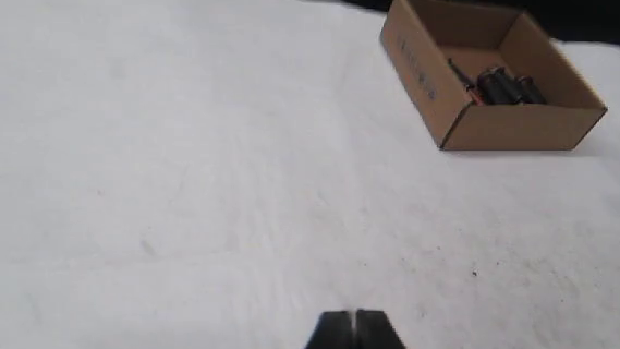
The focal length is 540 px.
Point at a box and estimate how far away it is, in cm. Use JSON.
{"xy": [538, 124], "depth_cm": 43.6}
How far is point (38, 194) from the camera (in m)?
0.273
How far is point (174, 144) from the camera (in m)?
0.323
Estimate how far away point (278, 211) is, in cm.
31.8
